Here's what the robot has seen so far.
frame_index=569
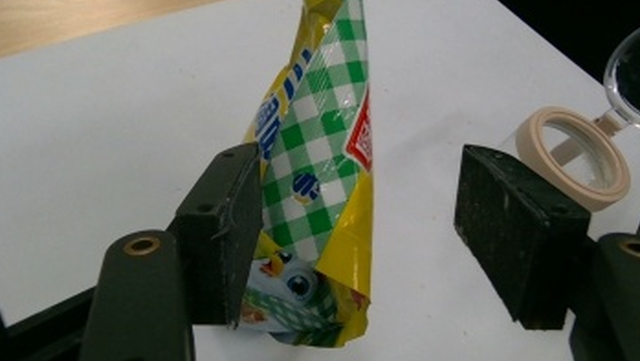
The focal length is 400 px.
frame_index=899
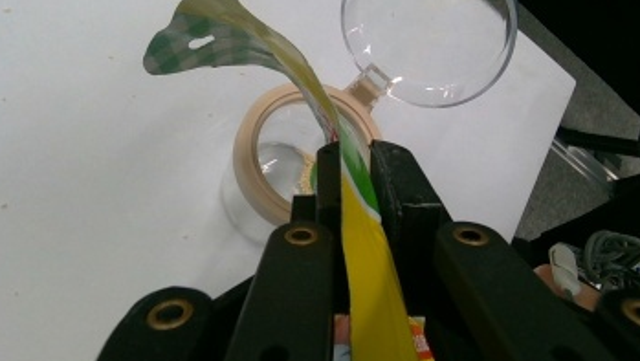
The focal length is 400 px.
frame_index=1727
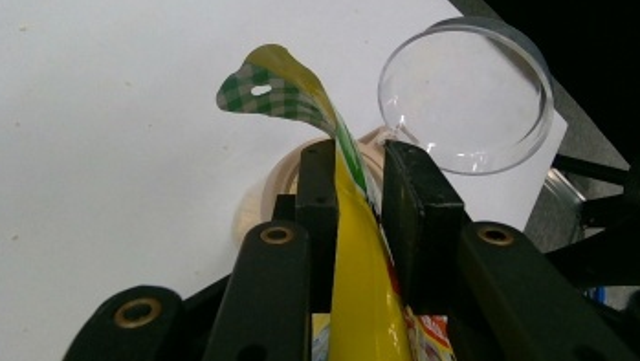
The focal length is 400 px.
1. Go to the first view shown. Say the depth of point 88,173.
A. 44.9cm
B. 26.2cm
B
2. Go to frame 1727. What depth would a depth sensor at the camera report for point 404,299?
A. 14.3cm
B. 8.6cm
B
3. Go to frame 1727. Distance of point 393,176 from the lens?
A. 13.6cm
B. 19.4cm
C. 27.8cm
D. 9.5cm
D
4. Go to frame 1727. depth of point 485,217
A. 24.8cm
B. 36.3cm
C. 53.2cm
B
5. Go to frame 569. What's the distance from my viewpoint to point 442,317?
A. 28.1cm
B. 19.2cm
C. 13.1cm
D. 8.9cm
A
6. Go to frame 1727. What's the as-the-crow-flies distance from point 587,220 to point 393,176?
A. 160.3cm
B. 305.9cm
A
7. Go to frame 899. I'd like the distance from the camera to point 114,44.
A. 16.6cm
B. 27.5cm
B
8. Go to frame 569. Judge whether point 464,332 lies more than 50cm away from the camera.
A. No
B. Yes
A
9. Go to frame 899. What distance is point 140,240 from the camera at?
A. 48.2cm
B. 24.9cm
B
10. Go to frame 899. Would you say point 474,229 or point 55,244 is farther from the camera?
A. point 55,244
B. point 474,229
A
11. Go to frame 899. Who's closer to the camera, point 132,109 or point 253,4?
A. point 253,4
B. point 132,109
B
